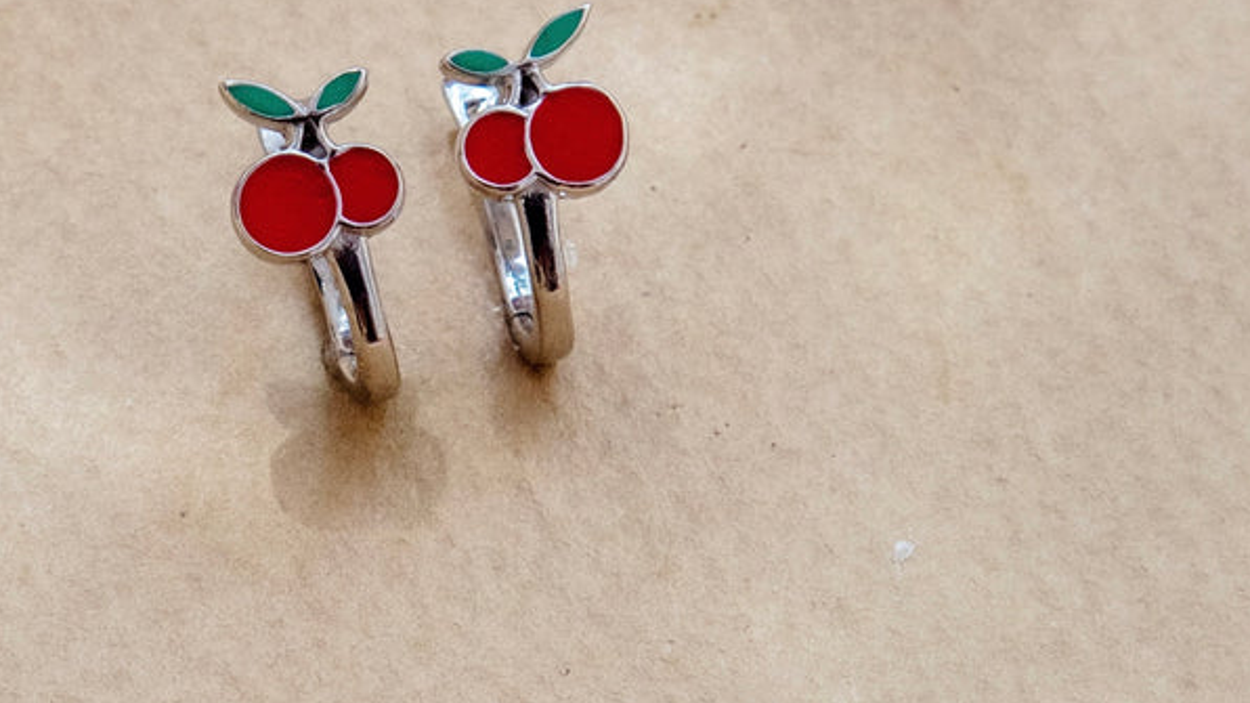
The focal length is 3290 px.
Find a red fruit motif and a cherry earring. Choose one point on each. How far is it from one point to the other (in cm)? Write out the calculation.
Red fruit motif: at (309, 173), depth ≈ 15.3 cm
Cherry earring: at (533, 171), depth ≈ 15.3 cm
Gap in the image plane ≈ 1.0 cm
Depth gap = 15.3 − 15.3 = 0.0 cm
Distance = √(gap in the image plane² + depth gap²) = √(1.0² + 0.0²) = 1.0 cm
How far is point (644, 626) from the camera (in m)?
0.16
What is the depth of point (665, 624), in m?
0.16
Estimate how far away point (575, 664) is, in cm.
15.6
